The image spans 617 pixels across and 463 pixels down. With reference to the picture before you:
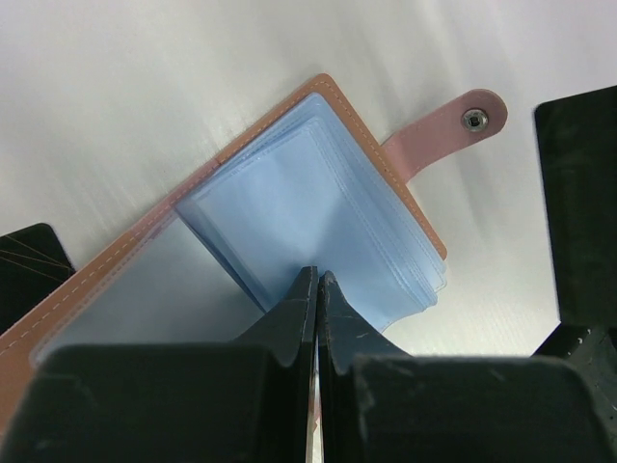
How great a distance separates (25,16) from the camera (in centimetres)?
11.2

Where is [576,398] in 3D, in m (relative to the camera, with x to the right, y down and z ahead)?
(0.022, 0.014, 0.031)

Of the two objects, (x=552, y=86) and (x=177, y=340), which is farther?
(x=552, y=86)

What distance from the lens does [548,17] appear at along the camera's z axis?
21.4 centimetres

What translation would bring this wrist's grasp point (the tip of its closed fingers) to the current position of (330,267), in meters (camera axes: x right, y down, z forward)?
(0.006, -0.005, 0.004)

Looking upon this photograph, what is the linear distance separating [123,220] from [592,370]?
0.292 m

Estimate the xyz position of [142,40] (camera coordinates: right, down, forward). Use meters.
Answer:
(-0.058, -0.064, 0.126)

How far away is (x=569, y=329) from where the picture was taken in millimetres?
239

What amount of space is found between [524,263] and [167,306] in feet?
0.635

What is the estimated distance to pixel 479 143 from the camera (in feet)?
0.640

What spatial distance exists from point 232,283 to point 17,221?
0.227 ft

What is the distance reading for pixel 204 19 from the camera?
0.134m

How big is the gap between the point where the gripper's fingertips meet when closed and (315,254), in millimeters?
10

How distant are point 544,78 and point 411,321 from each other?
161 millimetres

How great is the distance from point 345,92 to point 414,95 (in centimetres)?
3.7

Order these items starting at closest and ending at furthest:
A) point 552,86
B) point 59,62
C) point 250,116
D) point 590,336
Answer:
1. point 59,62
2. point 250,116
3. point 552,86
4. point 590,336

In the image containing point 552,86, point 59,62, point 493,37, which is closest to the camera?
point 59,62

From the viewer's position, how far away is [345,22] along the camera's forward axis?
0.519 feet

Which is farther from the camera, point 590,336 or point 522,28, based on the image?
point 590,336

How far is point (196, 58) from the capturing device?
13.3 cm

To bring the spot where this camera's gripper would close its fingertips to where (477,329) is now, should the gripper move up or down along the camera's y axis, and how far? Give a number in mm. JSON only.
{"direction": "down", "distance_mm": 33}

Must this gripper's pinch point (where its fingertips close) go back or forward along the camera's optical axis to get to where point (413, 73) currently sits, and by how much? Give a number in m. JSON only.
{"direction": "forward", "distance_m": 0.025}

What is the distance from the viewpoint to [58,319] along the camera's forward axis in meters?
0.117

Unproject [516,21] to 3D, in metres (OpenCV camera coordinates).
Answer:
(0.111, -0.115, 0.203)

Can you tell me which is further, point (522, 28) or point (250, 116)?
point (522, 28)

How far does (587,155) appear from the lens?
10.4 centimetres
